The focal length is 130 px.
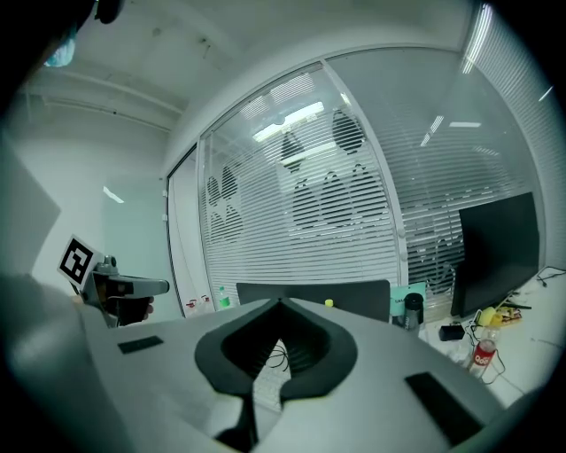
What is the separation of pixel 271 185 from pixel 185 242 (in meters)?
1.798

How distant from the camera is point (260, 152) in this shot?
2.568 ft

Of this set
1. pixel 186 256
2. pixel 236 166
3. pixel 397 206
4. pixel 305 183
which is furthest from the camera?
pixel 186 256

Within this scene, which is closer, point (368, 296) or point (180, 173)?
point (368, 296)

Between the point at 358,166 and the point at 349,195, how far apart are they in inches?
5.75

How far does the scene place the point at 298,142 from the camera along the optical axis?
2.208ft

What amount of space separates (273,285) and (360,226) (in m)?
0.494

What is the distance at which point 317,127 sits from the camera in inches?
24.42

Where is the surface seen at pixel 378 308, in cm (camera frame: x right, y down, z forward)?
(37.8, 31.9, 40.7)

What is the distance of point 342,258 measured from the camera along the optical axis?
1.811 feet

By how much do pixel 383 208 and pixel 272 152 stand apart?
66.7cm

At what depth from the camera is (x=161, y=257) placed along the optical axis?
128.0 cm

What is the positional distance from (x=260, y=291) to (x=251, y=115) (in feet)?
3.914

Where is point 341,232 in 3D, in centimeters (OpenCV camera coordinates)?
(26.0, 2.7, 56.4)

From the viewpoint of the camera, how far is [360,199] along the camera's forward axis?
52.8 centimetres

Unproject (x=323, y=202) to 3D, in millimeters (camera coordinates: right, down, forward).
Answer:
(192, -113, 609)

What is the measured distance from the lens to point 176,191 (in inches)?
65.93

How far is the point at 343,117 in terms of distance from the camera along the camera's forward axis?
55.1 centimetres

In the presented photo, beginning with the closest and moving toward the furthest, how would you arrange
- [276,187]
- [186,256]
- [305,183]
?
1. [305,183]
2. [276,187]
3. [186,256]

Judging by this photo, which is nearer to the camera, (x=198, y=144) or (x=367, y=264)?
(x=367, y=264)

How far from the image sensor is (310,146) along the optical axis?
0.643 m

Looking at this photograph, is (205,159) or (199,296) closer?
(205,159)

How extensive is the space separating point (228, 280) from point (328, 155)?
98.1cm
